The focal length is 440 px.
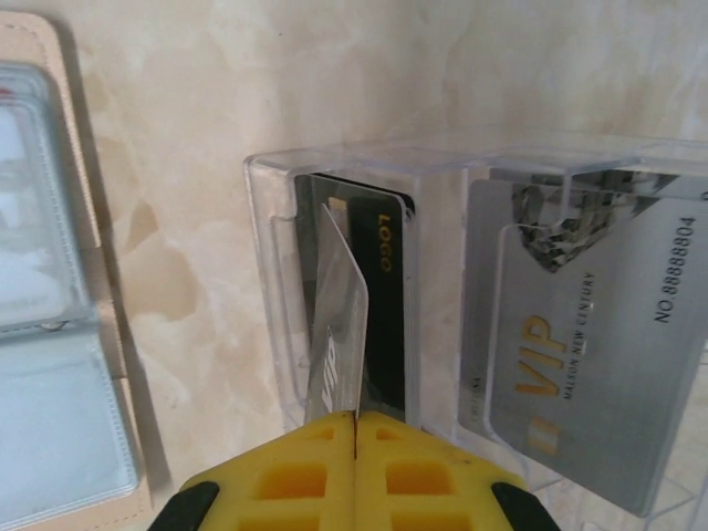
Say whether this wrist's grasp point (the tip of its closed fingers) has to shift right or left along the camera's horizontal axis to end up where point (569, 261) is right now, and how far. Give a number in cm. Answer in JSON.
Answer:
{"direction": "right", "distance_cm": 5.2}

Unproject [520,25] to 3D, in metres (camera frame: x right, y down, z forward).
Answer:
(0.062, -0.091, 0.160)

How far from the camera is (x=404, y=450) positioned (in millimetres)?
73

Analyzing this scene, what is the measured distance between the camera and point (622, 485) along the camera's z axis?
4.69 inches

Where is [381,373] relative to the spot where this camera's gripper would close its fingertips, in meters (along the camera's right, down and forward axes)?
(0.007, -0.005, 0.034)

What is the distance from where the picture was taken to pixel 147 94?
4.70 inches

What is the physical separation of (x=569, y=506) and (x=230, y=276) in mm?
305

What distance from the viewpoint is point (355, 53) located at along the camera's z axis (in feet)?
0.456

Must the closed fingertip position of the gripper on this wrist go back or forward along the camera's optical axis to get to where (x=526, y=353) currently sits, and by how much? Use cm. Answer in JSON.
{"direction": "forward", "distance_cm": 3.0}

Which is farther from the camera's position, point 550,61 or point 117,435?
point 550,61

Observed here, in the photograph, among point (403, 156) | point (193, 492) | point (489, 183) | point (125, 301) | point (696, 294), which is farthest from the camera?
point (403, 156)

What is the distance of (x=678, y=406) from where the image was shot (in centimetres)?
10.2

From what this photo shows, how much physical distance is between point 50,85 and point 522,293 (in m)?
0.134

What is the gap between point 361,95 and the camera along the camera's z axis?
0.144m

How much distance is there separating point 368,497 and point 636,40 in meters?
0.216

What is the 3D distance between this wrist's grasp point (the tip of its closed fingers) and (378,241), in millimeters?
47

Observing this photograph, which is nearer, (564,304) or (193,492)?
(193,492)

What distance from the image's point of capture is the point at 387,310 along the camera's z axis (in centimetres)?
11.6

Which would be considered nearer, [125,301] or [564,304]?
[564,304]

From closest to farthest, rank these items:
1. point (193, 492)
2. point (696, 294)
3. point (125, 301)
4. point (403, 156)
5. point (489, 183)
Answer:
point (193, 492)
point (696, 294)
point (489, 183)
point (125, 301)
point (403, 156)

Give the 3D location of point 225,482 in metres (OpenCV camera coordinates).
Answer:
(-0.019, 0.031, 0.064)

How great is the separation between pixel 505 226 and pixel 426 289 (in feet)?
0.233

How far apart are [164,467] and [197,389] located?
1.35 inches

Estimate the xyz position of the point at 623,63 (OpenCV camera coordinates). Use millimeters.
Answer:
(117, -90, 187)

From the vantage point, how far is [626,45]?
184 mm

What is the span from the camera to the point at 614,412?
4.43 inches

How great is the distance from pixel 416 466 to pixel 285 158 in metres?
0.103
